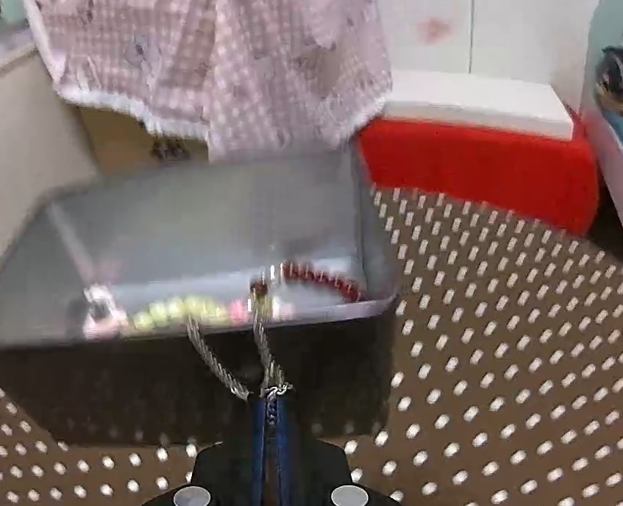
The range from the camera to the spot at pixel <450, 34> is 50 in.
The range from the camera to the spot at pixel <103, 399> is 5 in.
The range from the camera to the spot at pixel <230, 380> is 5 in.
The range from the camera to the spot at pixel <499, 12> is 46 in.
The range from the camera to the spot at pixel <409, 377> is 7 in.
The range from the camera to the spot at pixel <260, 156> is 7 in.
